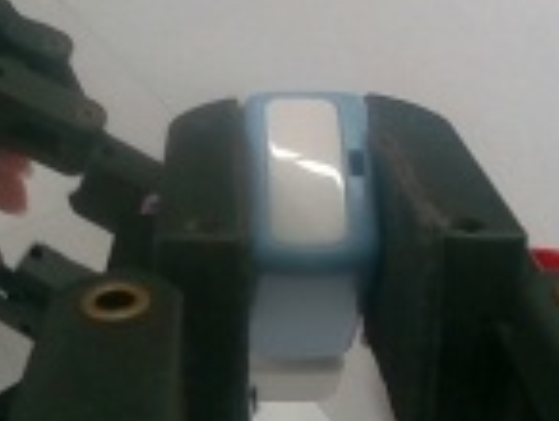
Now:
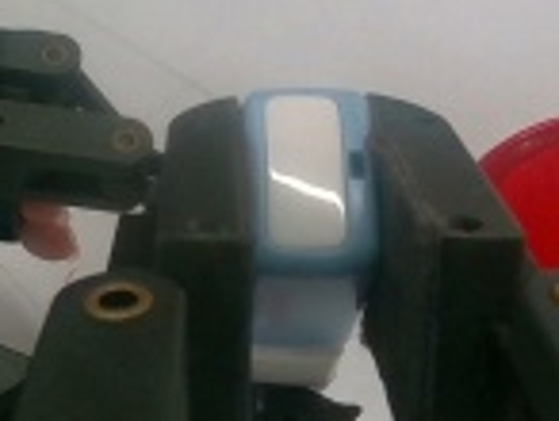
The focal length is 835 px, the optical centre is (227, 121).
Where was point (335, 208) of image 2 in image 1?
moved
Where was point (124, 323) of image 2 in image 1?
on the gripper
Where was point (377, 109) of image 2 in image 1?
on the gripper
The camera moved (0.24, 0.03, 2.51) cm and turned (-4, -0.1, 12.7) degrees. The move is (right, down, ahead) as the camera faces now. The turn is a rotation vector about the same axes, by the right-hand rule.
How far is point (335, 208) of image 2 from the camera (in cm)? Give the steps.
Same point in image 1: it moved, so can't triangulate
Depth ≈ 8.8 cm
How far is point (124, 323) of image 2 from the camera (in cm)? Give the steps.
Same point in image 1: it moves with the camera, so can't triangulate
Depth ≈ 6.6 cm
